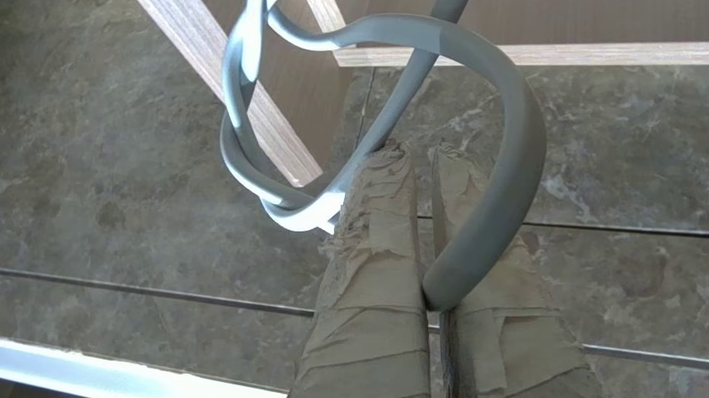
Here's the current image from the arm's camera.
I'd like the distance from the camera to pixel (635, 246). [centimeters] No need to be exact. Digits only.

37

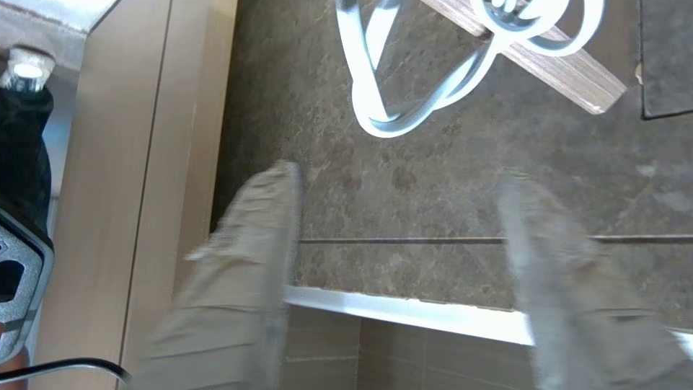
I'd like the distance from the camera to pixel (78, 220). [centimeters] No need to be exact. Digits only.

106

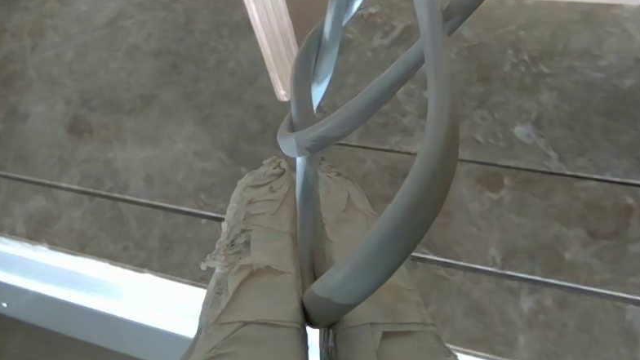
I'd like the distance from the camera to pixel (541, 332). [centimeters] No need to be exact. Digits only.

36

